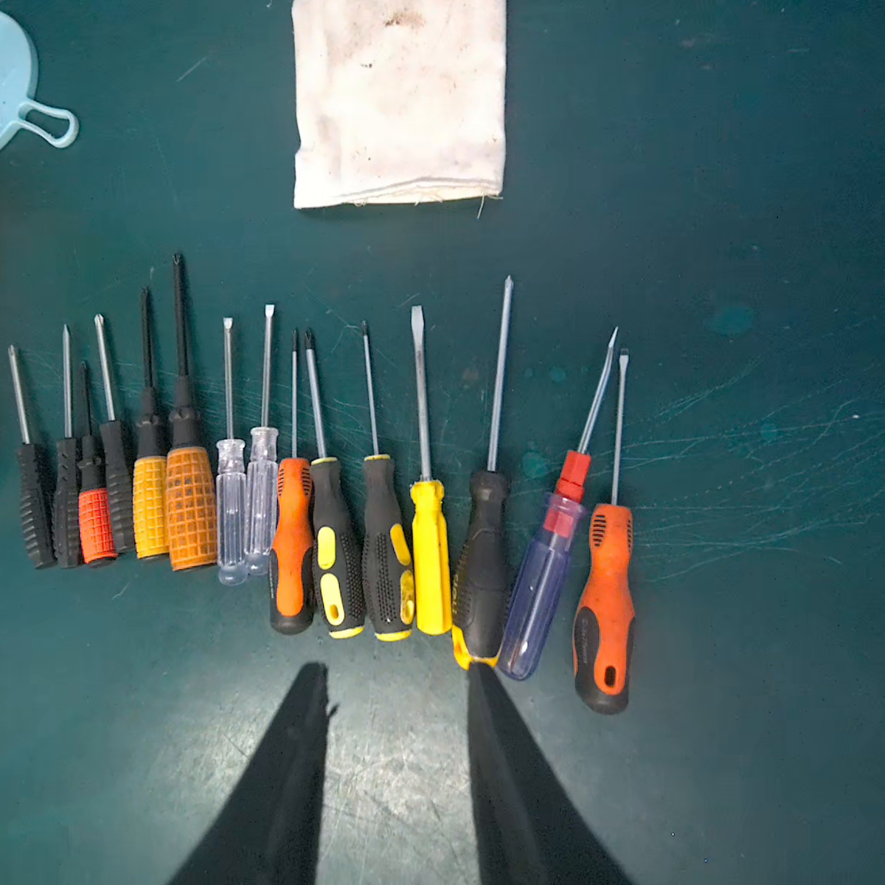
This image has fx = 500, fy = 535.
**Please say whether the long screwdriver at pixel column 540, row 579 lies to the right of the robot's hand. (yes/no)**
Yes

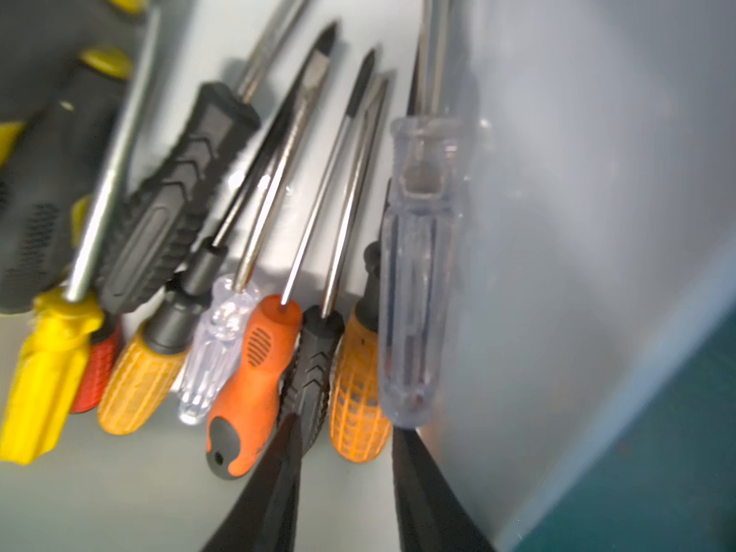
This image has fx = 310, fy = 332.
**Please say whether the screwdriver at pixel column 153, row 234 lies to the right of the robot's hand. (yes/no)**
No

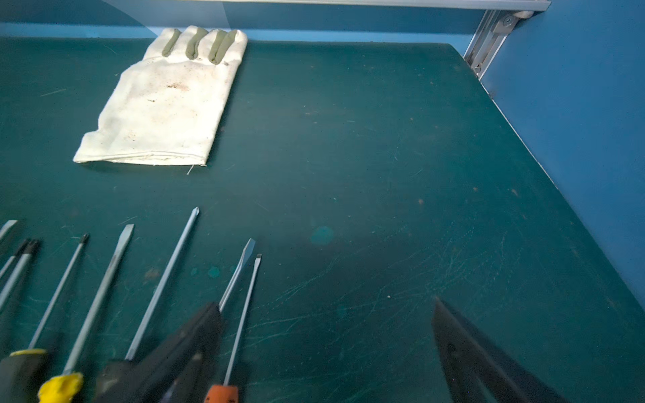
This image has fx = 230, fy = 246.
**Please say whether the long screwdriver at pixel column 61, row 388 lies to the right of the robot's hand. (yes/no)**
No

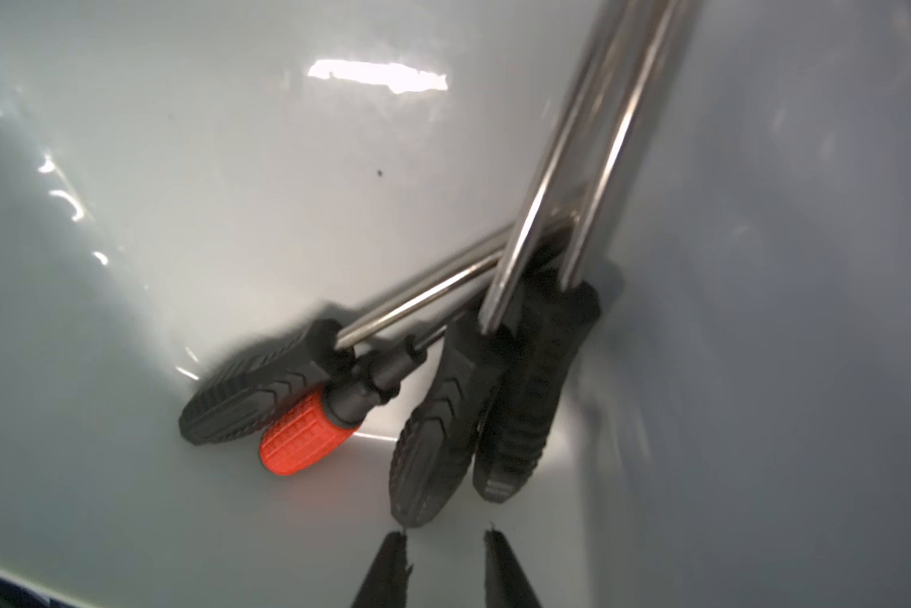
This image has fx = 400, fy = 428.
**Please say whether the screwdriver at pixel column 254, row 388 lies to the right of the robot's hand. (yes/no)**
No

